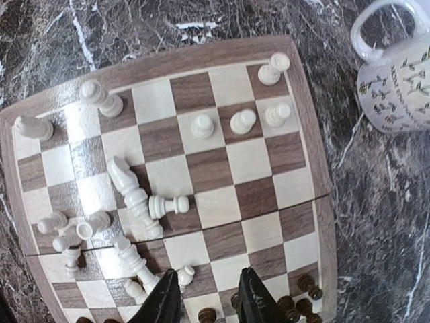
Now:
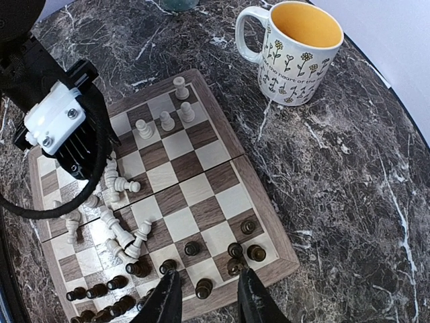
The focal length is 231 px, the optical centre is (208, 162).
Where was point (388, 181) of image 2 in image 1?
[424, 235]
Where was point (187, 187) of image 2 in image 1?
[252, 228]
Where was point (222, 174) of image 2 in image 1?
[299, 218]
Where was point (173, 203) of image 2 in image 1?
[228, 247]
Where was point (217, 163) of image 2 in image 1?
[297, 201]
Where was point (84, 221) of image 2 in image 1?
[88, 246]
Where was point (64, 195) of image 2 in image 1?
[55, 199]
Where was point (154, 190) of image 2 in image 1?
[204, 225]
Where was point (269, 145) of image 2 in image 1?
[348, 176]
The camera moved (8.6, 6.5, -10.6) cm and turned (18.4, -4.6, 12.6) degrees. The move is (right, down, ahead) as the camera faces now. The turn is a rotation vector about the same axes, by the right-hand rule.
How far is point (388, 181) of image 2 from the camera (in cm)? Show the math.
In image 1: (424, 235)
Lens distortion: too large to triangulate
Depth ~ 26.3 cm
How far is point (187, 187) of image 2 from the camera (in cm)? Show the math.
In image 1: (252, 228)
Lens distortion: small
With the camera's turn undone = (252, 228) rotated by (-18.4, 4.6, -12.6) degrees = (305, 305)
Shift in x = 305 - 187 = 118 px
Pixels from centre = 305 - 208 = 97 px
Depth = (focal length * move right - pixels from centre * move ahead) / shift = (231 * 8.6 - 97 * (-10.6)) / 118 = (1986.6 - (-1028.2)) / 118 = 3014.8 / 118 = 25.5 cm
